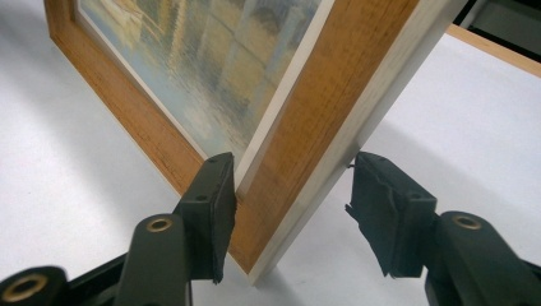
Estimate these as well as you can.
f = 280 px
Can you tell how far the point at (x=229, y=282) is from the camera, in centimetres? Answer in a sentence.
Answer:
The depth of the point at (x=229, y=282) is 13.6cm.
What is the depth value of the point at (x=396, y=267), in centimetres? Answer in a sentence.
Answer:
Relative to the camera, the point at (x=396, y=267) sits at a depth of 7.1cm.
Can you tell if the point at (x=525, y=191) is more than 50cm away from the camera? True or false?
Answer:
False.
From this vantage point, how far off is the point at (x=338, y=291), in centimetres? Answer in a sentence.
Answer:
The camera is separated from the point at (x=338, y=291) by 14.2cm.
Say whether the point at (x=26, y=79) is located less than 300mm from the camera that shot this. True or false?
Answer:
True.
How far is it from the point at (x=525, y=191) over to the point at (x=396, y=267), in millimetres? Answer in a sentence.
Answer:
The distance separating the point at (x=525, y=191) and the point at (x=396, y=267) is roughly 203mm.
